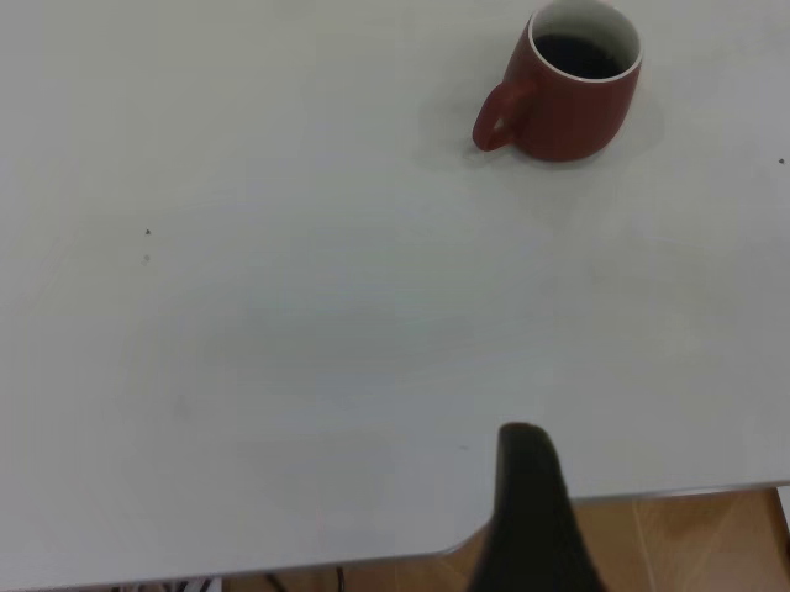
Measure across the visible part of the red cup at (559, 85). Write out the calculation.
Physical size ≈ 9.3 cm
Endpoints: (511, 59), (622, 119)
Size in the image = √((622 - 511)² + (119 - 59)²) = 126 px
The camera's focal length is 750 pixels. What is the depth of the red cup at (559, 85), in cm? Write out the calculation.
Depth = focal length × physical size / size in the image = 750 × 9.3 / 126 = 55.4 cm
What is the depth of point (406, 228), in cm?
55.6
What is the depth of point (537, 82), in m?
0.52
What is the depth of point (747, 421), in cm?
50.5
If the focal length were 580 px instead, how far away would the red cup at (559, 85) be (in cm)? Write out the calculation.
Depth = focal length × physical size / size in the image = 580 × 9.3 / 126 = 42.8 cm
